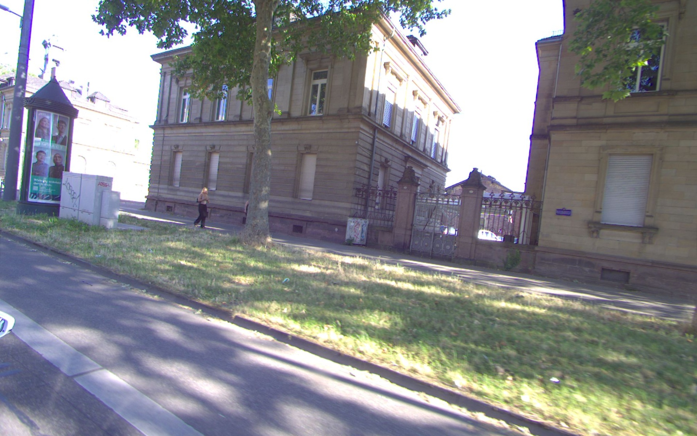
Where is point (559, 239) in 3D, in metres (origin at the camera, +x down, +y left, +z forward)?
(0.37, -6.71, 11.49)

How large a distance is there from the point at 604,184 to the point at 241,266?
426 inches

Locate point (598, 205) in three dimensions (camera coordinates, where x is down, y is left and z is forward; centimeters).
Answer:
(-67, -762, 1101)

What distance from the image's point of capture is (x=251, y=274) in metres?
7.21

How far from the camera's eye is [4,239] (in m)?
9.00

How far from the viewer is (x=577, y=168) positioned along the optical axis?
11.3 meters

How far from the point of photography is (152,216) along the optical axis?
63.4ft

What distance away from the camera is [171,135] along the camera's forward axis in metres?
22.6

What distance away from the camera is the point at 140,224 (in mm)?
13520

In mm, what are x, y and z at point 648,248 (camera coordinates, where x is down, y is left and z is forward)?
(578, -8619, 10337)

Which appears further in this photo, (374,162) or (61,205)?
(374,162)

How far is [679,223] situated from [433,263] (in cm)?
691

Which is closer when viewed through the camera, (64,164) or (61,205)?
(61,205)

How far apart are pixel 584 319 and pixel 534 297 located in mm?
1599

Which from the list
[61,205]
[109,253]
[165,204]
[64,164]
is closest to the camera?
[109,253]

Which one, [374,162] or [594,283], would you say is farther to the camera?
[374,162]

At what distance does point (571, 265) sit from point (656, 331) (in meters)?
5.71

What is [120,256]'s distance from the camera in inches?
300

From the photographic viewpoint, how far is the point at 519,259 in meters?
12.2

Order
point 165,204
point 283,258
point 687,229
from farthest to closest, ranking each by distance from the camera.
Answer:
point 165,204, point 687,229, point 283,258

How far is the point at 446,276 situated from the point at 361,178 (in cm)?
756

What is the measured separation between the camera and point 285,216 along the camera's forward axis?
56.8ft

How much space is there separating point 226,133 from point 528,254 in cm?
1618
